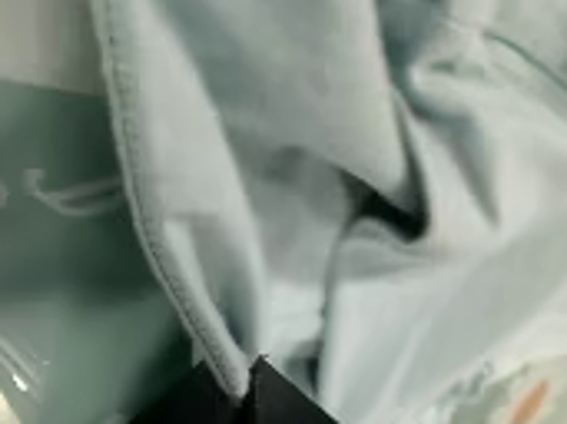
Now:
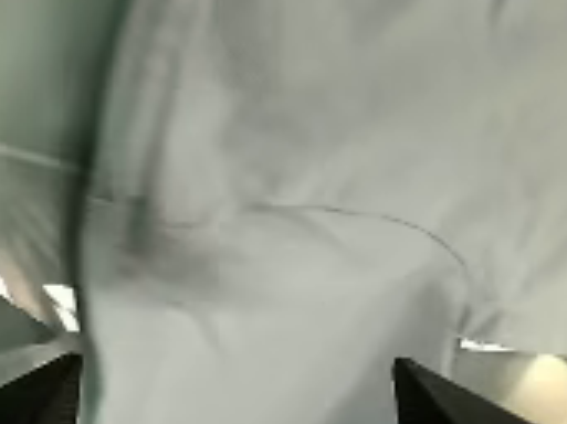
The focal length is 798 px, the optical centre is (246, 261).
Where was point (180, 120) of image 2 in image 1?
out of view
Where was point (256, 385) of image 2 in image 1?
out of view
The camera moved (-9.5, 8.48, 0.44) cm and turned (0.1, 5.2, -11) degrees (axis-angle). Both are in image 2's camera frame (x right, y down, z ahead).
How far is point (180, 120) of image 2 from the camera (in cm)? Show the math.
In image 1: out of view, so can't triangulate
Depth by eye: about 15.6 cm
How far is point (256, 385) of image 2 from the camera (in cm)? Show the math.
In image 1: out of view, so can't triangulate
Depth by eye: about 24.3 cm
